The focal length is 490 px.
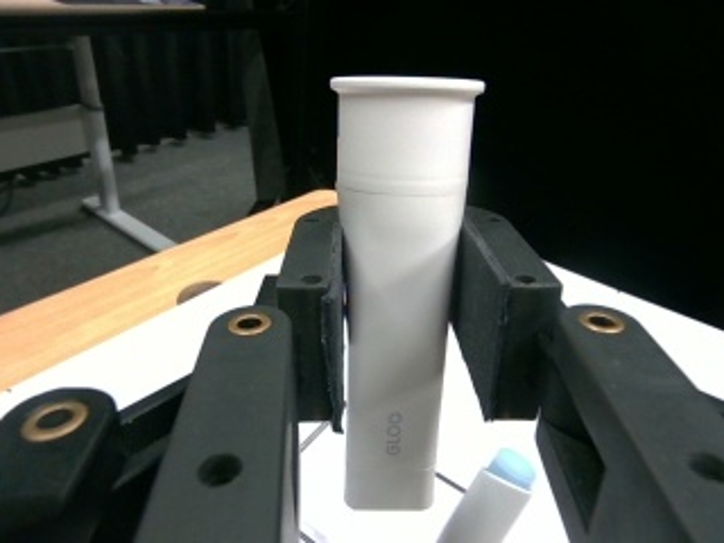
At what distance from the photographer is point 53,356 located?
0.333m

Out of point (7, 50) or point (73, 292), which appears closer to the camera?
point (73, 292)

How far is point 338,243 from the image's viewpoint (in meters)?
0.097

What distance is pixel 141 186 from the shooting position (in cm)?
204.7

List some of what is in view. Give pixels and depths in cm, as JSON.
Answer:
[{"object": "white tube", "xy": [397, 306], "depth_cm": 10.2}, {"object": "blue-tipped stick", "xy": [494, 498], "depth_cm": 10.9}]

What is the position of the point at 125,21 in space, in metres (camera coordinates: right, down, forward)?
(-0.492, -0.521, 1.019)

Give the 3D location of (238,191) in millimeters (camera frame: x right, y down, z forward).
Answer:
(-529, -345, 2116)

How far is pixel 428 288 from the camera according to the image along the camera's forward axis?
102 mm

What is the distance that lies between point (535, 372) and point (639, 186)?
2.093 feet

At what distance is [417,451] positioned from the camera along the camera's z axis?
0.114 metres

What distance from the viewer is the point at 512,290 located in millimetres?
79

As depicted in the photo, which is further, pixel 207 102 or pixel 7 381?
pixel 207 102

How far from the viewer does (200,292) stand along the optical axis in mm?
408

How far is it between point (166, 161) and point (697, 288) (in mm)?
2231

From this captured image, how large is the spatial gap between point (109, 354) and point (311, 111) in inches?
47.32

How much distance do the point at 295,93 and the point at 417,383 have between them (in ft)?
4.557

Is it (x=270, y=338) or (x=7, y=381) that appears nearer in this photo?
(x=270, y=338)

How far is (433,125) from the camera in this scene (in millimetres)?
91
